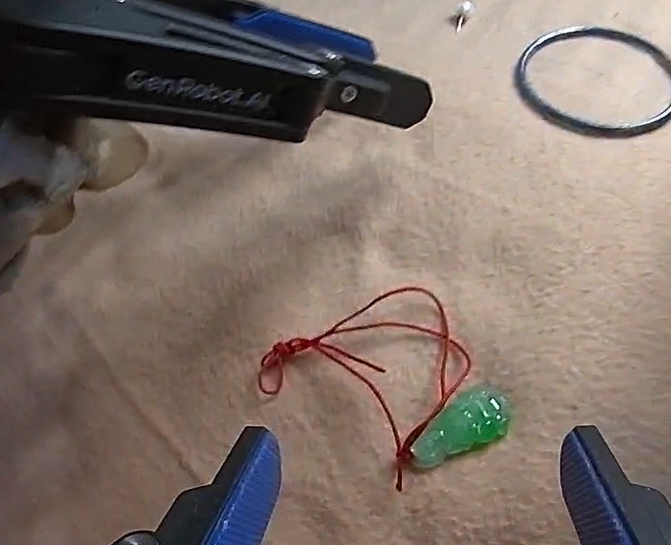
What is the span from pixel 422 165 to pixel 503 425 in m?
0.100

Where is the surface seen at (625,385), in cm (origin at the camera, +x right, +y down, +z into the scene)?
(8.0, 3.1, 13.7)

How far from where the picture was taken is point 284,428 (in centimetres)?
16.5

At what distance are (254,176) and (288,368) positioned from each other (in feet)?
0.287

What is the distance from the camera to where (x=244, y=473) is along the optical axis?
0.101m

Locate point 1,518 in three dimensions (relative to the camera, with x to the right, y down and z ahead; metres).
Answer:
(-0.142, 0.097, 0.183)

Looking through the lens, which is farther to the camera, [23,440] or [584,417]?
[23,440]

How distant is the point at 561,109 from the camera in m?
0.194

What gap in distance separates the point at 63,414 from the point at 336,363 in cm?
11.6

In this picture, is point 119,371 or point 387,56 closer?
point 119,371

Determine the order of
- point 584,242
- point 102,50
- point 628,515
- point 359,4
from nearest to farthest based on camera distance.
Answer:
point 628,515 < point 102,50 < point 584,242 < point 359,4

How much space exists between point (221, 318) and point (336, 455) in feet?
0.218

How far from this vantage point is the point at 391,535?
139 mm

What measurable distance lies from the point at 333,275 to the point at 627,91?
0.448 ft

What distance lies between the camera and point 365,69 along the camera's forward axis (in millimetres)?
166

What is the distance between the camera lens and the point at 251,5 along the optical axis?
0.185m

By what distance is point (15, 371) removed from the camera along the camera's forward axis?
8.61 inches

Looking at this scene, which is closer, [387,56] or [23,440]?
[23,440]

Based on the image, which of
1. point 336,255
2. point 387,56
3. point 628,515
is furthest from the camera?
point 387,56

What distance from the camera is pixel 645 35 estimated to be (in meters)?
0.205

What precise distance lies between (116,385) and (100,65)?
5.13 inches

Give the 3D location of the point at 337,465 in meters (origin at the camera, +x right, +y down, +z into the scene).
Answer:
(0.000, 0.055, 0.154)

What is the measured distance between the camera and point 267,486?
111mm
